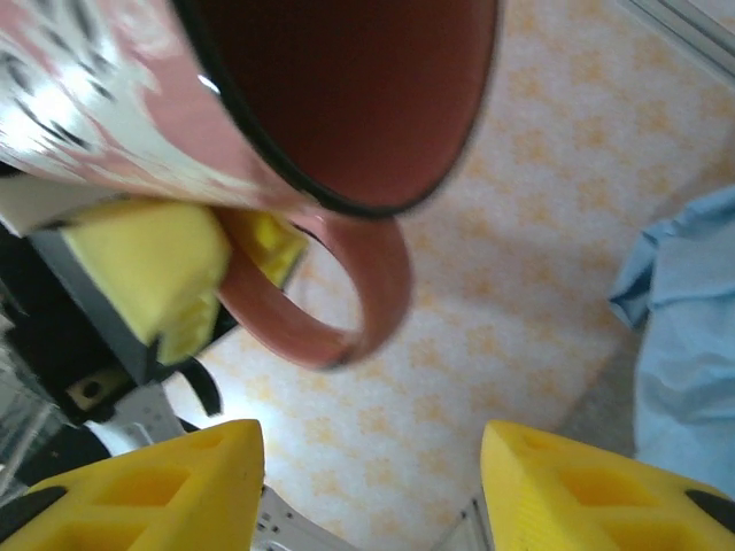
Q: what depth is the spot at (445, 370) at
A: ~73.1 cm.
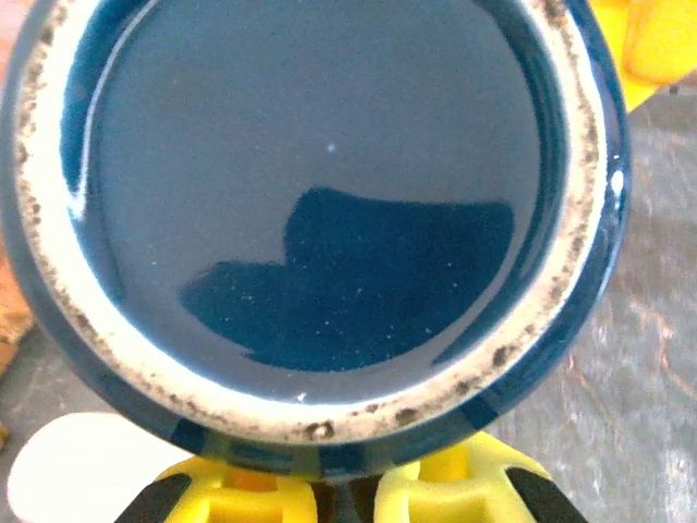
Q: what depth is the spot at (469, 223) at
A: ~5.7 cm.
